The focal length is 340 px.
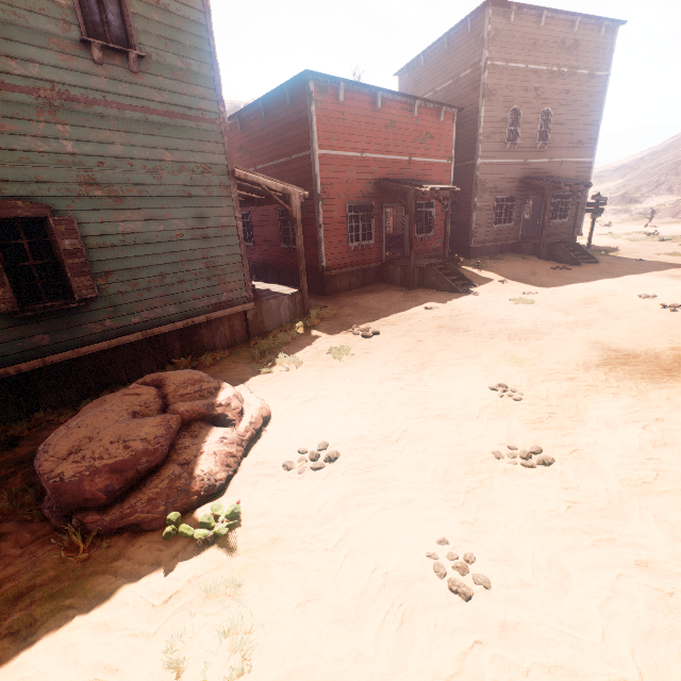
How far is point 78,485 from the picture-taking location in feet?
11.1

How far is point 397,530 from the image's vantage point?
10.8 feet

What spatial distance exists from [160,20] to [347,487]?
337 inches

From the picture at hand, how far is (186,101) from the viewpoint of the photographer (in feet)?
22.3

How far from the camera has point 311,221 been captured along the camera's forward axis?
12422mm

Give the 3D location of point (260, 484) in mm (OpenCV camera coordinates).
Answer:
(-967, 1735, 4098)

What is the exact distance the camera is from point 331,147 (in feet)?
38.4

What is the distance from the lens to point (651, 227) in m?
33.9

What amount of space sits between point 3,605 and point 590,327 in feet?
35.2

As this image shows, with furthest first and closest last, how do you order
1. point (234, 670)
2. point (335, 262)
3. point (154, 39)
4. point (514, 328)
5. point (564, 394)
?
point (335, 262), point (514, 328), point (154, 39), point (564, 394), point (234, 670)

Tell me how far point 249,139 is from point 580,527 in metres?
16.1

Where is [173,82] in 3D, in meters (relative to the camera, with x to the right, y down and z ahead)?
(-3.21, -4.98, 6.57)

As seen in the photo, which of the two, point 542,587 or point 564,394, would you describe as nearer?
point 542,587

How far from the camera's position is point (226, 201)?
7816mm

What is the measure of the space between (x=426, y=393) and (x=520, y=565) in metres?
3.37

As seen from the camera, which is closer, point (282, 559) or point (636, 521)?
point (282, 559)

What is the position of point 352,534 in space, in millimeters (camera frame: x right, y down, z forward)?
(118, 1869, 3277)

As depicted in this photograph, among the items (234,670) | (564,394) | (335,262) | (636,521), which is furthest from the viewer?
(335,262)

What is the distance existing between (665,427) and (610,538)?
282cm

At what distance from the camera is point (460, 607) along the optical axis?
8.26 feet

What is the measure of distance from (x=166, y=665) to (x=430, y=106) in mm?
17566

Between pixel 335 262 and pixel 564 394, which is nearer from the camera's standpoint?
pixel 564 394

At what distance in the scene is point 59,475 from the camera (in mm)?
3371
